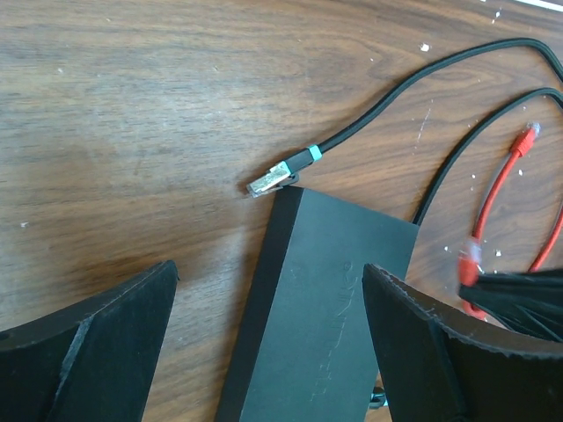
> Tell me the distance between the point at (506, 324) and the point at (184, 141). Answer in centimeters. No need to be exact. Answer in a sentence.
That's roughly 25 centimetres.
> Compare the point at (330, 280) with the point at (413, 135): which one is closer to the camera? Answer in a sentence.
The nearer one is the point at (330, 280).
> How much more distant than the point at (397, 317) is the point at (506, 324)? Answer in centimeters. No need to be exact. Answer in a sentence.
I'd say 14 centimetres.
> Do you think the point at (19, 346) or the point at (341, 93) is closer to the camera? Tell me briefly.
Closer: the point at (19, 346)
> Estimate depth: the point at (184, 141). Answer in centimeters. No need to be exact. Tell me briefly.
Depth: 16 centimetres.
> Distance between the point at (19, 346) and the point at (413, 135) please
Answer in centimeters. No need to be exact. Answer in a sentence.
I get 25 centimetres.
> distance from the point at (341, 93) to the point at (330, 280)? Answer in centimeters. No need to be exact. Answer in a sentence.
My estimate is 11 centimetres.
